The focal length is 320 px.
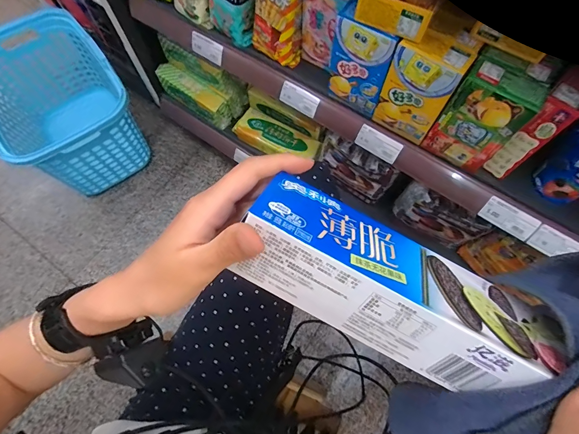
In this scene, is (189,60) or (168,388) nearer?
(168,388)

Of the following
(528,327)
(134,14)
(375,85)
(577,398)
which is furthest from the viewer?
(134,14)

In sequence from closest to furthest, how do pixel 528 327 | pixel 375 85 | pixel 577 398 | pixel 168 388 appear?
pixel 577 398 < pixel 528 327 < pixel 168 388 < pixel 375 85

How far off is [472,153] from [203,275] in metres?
0.446

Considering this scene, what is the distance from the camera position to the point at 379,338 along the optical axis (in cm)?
18.8

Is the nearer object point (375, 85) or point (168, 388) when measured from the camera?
point (168, 388)

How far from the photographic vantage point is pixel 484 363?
0.575ft

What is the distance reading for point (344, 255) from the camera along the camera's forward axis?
171 millimetres

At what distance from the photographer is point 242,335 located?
1.271 feet

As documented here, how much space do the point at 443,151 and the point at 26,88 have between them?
110.7 centimetres

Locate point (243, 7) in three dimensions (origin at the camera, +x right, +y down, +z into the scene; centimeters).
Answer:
(-7.8, -35.5, 54.4)

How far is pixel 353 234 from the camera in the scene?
0.187 metres

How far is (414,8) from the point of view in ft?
1.211

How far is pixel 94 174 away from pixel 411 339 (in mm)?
900

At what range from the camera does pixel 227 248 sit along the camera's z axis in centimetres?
16.3

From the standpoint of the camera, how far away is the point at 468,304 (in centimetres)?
18.2

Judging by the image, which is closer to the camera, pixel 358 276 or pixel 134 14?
pixel 358 276

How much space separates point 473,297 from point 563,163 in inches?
15.13

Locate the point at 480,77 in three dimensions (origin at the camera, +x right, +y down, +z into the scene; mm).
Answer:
(228, -167, 383)

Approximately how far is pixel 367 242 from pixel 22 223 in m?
1.075

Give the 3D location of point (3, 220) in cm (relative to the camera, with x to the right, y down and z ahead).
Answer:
(-81.8, 1.0, 91.7)

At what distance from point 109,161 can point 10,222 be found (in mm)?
369

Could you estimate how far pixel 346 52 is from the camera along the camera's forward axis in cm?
46.0
